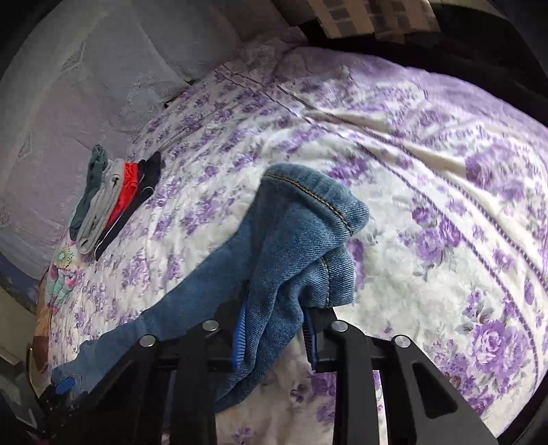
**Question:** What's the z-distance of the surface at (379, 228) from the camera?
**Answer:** 13.2 centimeters

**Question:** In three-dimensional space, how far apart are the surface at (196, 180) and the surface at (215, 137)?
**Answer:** 16.2 centimeters

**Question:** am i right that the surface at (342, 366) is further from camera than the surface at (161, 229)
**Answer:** no

